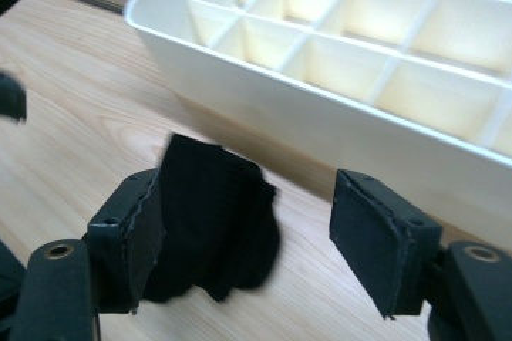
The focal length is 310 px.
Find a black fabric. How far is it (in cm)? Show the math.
Position in the image: (219, 252)
Edge pixels: (208, 291), (227, 153)
Apparent span = √((227 − 208)² + (291 − 153)²) = 139 px
Physical span ≈ 8.3 cm
Distance = focal length × physical span / apparent span = 310 × 8.3 / 139 = 18.5 cm
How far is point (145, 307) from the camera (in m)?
0.193
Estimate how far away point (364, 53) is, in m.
0.192
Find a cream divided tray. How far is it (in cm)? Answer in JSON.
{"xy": [319, 98], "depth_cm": 15.0}
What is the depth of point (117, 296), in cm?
6.9
